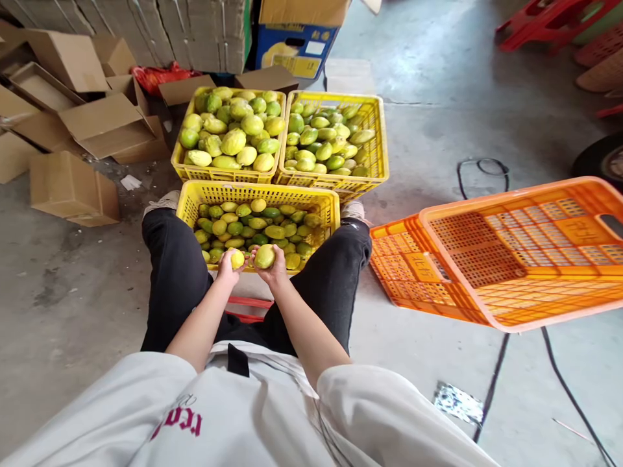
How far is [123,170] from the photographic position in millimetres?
718

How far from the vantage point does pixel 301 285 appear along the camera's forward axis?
46.6 centimetres

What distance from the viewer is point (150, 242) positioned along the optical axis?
0.356 metres

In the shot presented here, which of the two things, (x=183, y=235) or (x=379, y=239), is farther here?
(x=379, y=239)

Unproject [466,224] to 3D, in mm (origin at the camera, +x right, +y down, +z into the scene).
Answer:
(613, -50, 1165)

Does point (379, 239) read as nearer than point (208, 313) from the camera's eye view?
No

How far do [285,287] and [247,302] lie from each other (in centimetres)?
28.2

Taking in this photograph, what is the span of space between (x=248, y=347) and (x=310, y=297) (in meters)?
0.167

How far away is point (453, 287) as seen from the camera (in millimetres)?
701

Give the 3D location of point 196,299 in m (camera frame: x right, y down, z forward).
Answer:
(-0.214, 0.172, 0.344)

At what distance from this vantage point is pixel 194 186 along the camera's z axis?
0.571m

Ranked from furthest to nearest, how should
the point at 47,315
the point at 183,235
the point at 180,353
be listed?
1. the point at 47,315
2. the point at 183,235
3. the point at 180,353

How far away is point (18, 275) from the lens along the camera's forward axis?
0.479 m

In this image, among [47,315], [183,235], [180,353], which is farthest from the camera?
[47,315]

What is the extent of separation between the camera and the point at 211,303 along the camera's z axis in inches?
13.87

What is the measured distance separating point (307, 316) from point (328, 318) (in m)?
0.054

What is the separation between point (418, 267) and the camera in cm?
77.6

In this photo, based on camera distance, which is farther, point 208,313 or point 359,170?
point 359,170

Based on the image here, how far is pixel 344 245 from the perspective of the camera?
0.481 metres

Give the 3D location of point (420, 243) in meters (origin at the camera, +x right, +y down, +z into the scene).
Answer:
(0.283, 0.037, 0.723)

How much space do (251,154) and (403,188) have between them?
77.7cm

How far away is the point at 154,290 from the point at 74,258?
71.1 cm

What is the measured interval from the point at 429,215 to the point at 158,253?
0.717 meters
